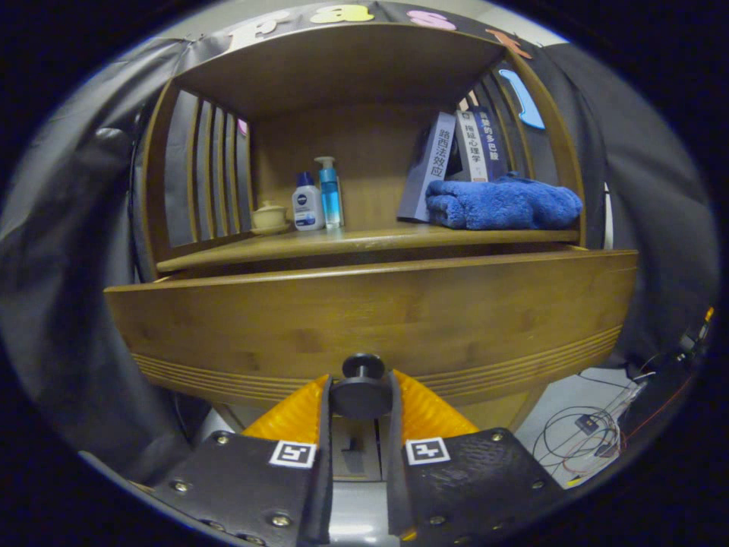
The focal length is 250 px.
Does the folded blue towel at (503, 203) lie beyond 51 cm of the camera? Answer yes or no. No.
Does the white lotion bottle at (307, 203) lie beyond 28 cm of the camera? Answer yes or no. Yes.
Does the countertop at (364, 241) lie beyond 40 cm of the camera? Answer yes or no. No.
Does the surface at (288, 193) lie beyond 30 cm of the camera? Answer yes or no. Yes.
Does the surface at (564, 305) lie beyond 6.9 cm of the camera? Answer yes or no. Yes.
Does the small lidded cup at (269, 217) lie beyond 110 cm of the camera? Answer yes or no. No.
